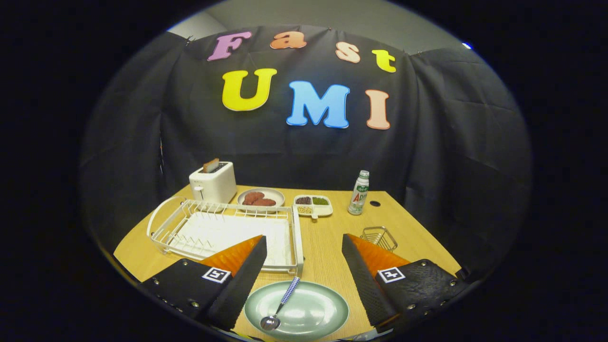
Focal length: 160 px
[request] How much distance separates the camera from the pale wooden worktop at pixel [323, 242]?
[reply] 17.4 in
[request] In this image, which is closer: the spot at pixel [319, 114] or the white dish rack at pixel [296, 237]?
[reply] The white dish rack at pixel [296, 237]
[request] Let me know the depth of the spot at pixel [255, 156].
[reply] 31.7 in
[request] the depth at the spot at pixel [437, 192]?
[reply] 27.9 in
[request] What's the distance from my viewpoint to the spot at pixel [320, 275]?
[reply] 12.2 in
